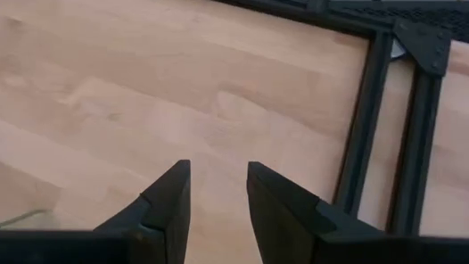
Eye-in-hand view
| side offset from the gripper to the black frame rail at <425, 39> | Right 25.9 centimeters |
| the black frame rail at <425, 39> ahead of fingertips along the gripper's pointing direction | 25.0 centimeters |
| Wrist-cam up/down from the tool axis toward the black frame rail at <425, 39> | Up |
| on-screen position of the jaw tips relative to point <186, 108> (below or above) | Below |
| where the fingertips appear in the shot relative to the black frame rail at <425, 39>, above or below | Below |
